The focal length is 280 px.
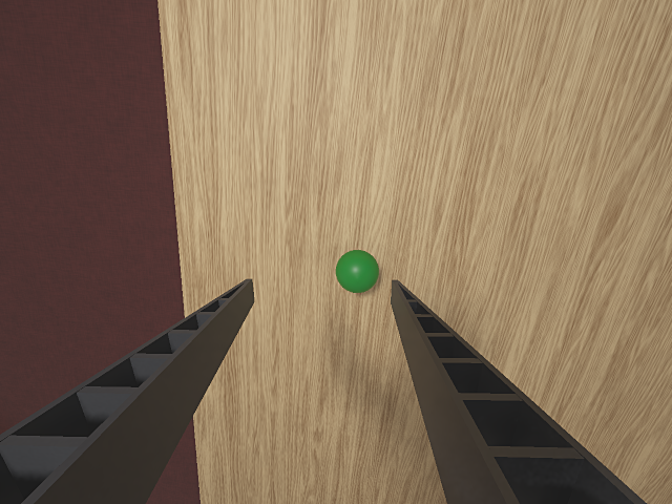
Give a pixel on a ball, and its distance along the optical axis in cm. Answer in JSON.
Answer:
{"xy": [357, 271], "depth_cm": 25.3}

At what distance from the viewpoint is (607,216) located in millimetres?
265

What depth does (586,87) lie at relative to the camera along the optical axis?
0.23 meters

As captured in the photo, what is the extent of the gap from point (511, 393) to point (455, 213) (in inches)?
9.32

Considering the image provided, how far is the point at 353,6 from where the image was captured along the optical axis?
0.751 feet

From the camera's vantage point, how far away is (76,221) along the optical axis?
3.722 ft

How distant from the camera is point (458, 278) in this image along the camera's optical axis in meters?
0.29

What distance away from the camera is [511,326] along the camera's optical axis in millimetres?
304

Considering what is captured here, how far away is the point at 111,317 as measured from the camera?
1.26 meters

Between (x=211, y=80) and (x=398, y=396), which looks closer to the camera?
(x=211, y=80)

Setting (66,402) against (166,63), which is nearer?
(66,402)

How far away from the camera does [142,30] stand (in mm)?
920

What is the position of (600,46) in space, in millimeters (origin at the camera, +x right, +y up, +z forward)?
(215, 167, 226)

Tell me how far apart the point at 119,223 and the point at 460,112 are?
1.32 metres

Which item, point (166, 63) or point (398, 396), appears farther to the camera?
point (398, 396)

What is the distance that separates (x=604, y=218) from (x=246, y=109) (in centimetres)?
35.4

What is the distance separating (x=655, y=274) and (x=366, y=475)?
41.2cm

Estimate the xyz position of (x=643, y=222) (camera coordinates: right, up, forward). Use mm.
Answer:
(292, 28, 264)
